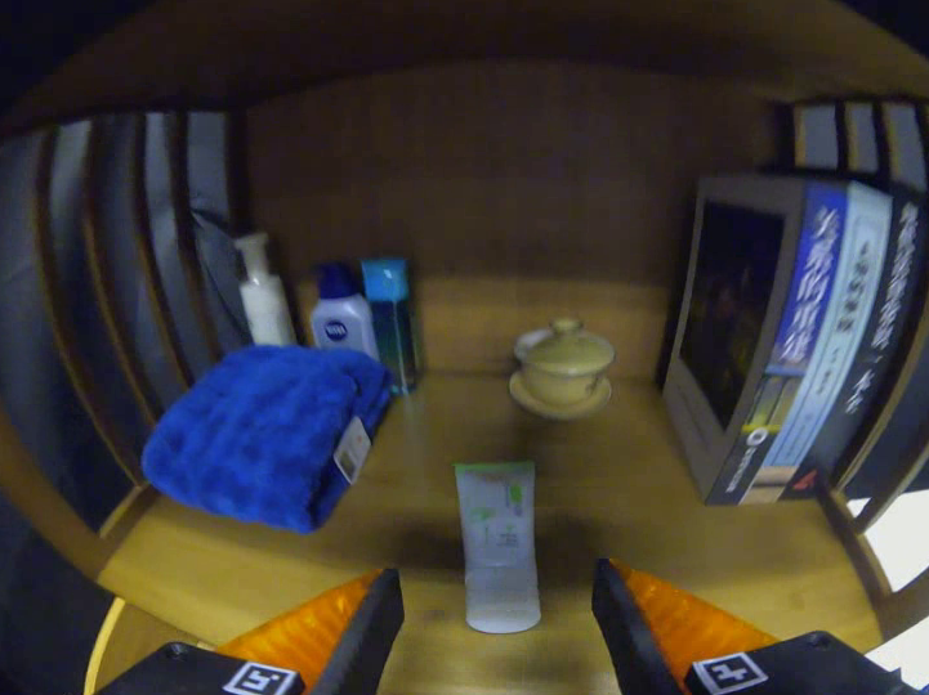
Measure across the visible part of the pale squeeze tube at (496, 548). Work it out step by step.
True span ≈ 4.3 cm
Endpoints: (463, 549), (535, 547)
Span in pixels = sqrt((535 - 463)^2 + (549 - 547)^2) = 72 px
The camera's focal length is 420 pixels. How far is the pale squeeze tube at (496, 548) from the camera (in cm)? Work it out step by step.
Depth = focal length * true span / span in pixels = 420 * 4.3 / 72 = 25.1 cm
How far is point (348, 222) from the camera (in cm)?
35.6
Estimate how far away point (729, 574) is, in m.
0.22
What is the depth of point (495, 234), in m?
0.36
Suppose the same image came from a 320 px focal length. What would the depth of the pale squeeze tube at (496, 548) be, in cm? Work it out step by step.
Depth = focal length * true span / span in pixels = 320 * 4.3 / 72 = 19.1 cm
